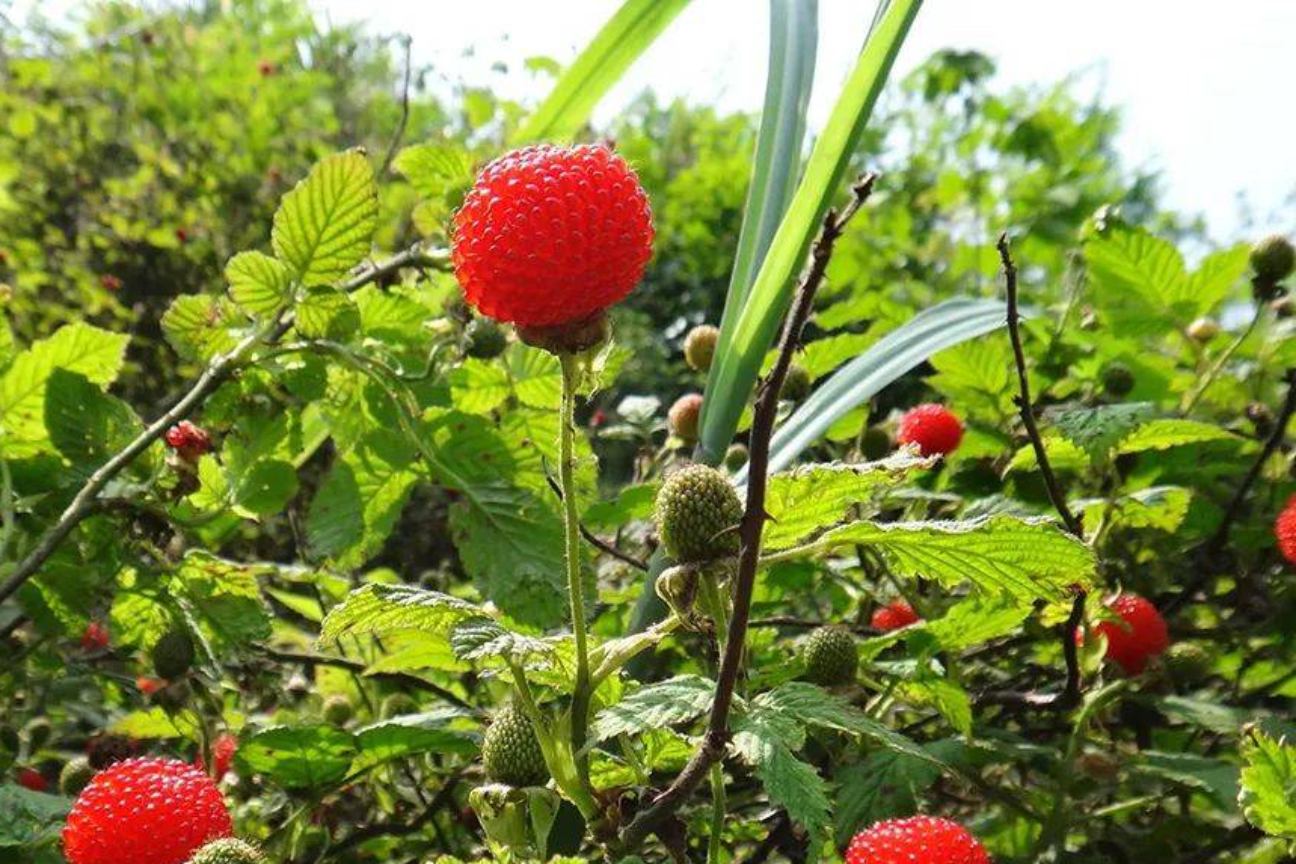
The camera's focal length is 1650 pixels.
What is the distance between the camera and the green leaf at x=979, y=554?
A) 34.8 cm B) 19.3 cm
B) 19.3 cm
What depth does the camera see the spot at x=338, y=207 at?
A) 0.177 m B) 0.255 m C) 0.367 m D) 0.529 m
B) 0.255 m
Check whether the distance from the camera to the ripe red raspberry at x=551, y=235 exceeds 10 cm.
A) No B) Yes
B) Yes
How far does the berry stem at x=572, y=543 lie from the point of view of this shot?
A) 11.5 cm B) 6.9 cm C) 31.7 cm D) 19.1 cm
D) 19.1 cm
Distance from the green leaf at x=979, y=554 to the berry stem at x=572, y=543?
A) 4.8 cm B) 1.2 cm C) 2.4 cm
A) 4.8 cm
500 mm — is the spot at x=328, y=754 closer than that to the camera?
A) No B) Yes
B) Yes
